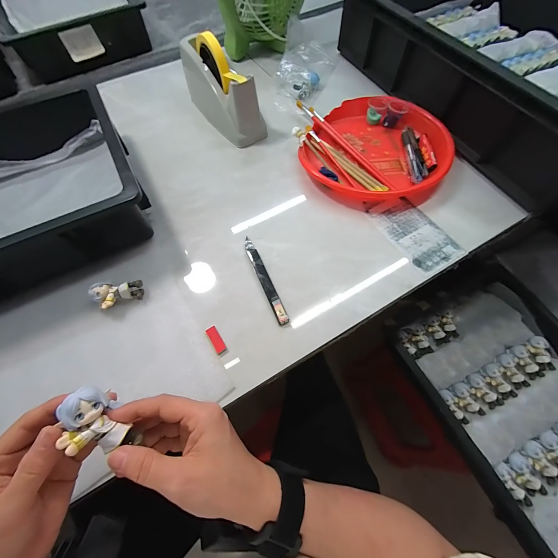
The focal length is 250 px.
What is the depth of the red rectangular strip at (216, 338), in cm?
31.8
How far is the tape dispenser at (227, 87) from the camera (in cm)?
47.6
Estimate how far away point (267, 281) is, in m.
0.348
